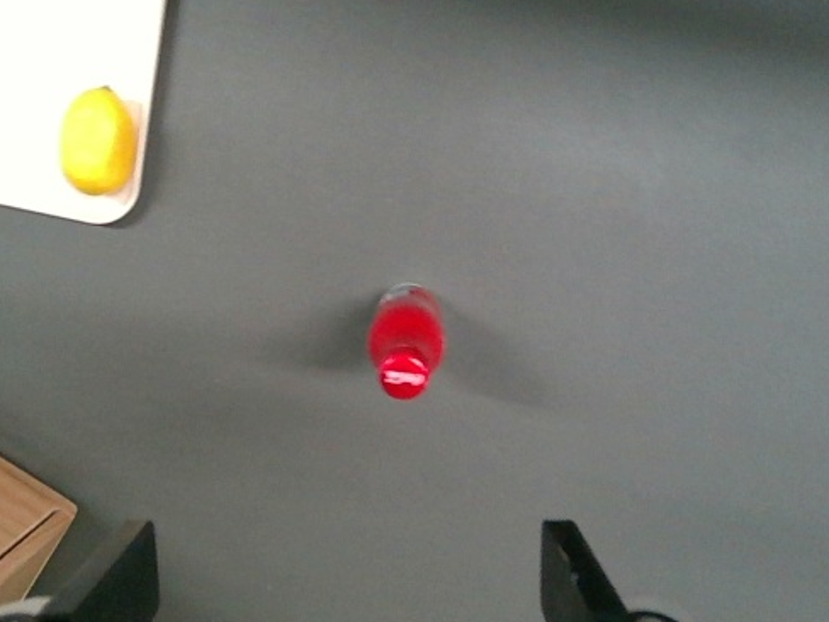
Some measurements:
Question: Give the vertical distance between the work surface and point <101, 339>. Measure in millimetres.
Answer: It's 0 millimetres up.

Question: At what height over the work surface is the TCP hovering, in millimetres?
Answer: I'd estimate 403 millimetres.

